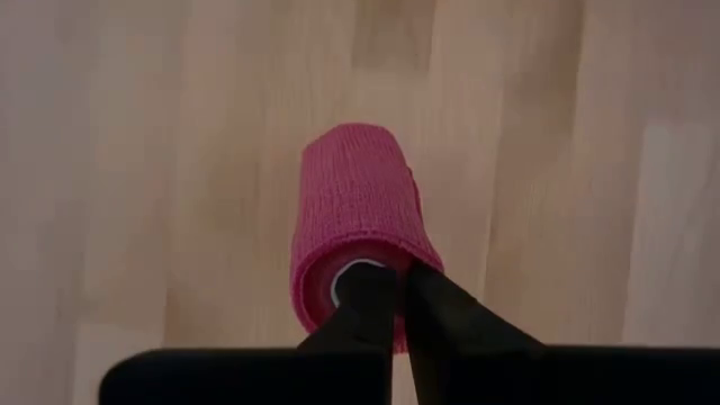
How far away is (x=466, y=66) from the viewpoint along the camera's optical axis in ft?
0.68

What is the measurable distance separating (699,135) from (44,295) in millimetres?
384

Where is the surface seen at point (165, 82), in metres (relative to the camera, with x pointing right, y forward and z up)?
(-0.104, 0.192, 0.065)

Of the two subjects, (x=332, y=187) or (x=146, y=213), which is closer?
(x=332, y=187)

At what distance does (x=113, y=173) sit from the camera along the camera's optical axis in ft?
0.63

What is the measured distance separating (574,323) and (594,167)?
94 mm

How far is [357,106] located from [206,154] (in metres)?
0.09

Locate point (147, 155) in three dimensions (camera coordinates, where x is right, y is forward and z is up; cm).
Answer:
(-11.4, 19.2, 2.7)

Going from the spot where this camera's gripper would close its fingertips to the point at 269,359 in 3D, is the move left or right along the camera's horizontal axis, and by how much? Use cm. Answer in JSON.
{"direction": "left", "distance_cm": 1.9}

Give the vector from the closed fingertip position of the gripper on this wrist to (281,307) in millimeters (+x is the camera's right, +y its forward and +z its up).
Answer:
(-54, 91, -37)

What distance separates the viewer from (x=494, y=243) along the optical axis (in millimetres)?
210

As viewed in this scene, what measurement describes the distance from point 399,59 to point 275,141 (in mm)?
83

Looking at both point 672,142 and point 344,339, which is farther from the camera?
point 672,142

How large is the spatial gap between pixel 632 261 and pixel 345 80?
0.661 feet

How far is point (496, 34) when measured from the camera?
20.7cm

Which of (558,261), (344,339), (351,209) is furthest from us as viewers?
(558,261)

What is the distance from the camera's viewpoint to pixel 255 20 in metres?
0.20

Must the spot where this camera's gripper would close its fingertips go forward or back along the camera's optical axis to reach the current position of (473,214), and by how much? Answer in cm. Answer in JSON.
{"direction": "forward", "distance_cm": 9.9}

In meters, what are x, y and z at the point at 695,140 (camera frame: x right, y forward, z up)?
(0.203, 0.219, 0.040)

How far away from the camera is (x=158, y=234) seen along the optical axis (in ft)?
0.64

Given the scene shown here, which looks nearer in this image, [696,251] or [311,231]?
[311,231]

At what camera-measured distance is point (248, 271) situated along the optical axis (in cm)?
19.8

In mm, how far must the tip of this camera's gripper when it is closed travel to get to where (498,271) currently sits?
124

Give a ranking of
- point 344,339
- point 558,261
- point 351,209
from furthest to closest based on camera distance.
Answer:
point 558,261 > point 351,209 > point 344,339

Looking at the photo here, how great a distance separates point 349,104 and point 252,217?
8.2cm

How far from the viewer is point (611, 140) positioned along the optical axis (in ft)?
0.70

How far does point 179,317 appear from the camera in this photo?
0.20 meters
